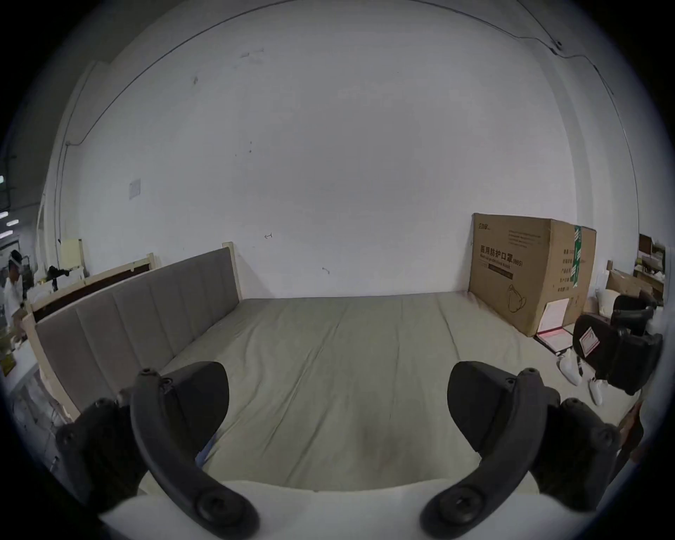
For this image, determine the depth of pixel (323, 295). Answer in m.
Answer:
Its depth is about 1.197 m.
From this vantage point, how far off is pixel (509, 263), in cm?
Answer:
That's 72.9 cm.
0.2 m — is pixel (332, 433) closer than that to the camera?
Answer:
nope
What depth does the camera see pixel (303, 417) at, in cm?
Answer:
Estimated at 40.3 cm.
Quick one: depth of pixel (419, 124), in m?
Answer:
That's 0.895 m.
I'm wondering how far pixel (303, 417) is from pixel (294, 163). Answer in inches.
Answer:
My estimate is 45.4 in.
